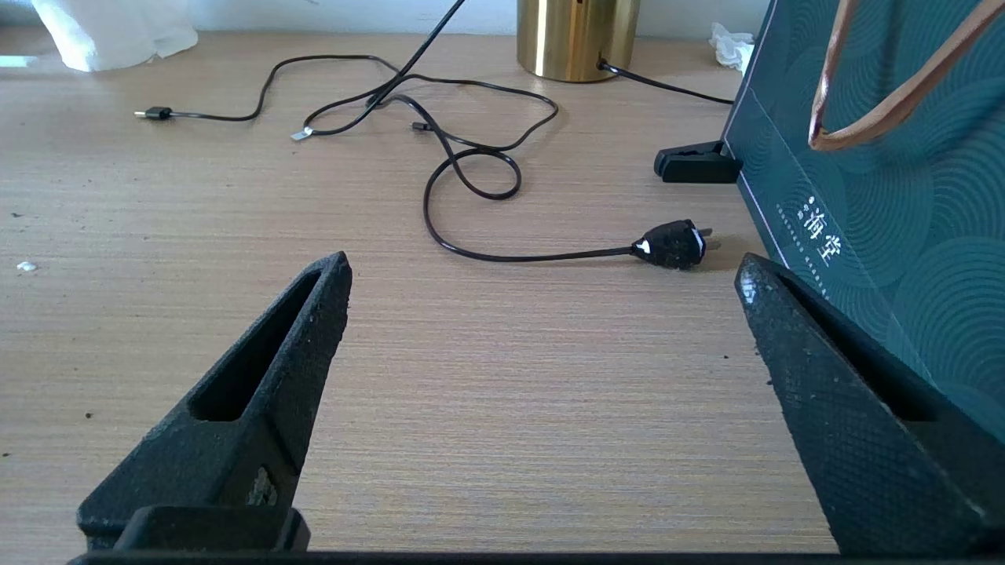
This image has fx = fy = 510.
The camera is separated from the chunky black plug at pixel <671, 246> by 31.3 centimeters.
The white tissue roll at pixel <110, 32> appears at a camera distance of 51.4 centimeters.
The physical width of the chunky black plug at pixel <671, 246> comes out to 4.0 centimeters.
